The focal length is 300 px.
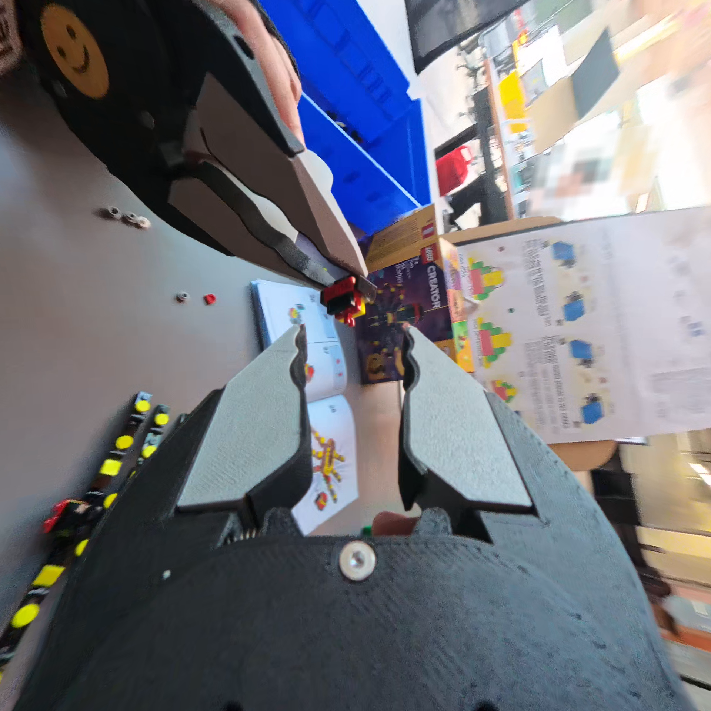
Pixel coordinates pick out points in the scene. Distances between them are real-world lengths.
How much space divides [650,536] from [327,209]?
7.18m

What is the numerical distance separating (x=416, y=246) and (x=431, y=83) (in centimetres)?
401.6

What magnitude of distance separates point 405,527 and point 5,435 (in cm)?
24.3

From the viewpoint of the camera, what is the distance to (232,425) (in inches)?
3.17

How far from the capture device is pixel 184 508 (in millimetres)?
61

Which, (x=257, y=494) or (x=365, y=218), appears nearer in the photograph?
(x=257, y=494)

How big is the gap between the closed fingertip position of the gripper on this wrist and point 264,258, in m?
0.06

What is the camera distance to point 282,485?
68 millimetres

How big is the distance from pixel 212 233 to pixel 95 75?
2.70 inches

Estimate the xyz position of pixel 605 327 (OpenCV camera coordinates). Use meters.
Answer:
(0.322, -0.036, 0.384)

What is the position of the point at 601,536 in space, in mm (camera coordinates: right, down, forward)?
(47, 35, 57)

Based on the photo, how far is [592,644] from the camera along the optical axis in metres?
0.04

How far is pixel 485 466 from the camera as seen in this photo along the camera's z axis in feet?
0.23

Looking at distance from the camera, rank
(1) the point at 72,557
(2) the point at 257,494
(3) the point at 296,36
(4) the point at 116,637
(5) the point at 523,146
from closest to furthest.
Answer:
1. (4) the point at 116,637
2. (2) the point at 257,494
3. (1) the point at 72,557
4. (3) the point at 296,36
5. (5) the point at 523,146

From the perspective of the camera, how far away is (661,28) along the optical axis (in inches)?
161.62

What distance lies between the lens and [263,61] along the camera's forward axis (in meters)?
0.13

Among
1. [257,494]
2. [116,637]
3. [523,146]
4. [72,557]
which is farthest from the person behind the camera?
[523,146]

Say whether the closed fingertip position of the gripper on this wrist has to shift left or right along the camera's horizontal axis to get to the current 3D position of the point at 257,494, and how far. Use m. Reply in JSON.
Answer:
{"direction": "left", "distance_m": 0.021}

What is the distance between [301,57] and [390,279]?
320mm

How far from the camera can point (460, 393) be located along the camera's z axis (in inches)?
3.62

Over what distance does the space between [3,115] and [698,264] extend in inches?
27.60

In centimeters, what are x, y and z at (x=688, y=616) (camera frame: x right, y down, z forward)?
(467.3, 366.4, 419.0)

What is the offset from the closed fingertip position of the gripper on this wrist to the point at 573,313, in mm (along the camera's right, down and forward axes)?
(285, -41, 237)

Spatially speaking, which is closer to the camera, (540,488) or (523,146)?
(540,488)

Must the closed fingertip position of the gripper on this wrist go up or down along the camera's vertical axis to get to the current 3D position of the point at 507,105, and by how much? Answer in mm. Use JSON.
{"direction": "up", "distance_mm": 1613}

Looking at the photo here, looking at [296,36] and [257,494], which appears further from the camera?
[296,36]

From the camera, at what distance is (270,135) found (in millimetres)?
121
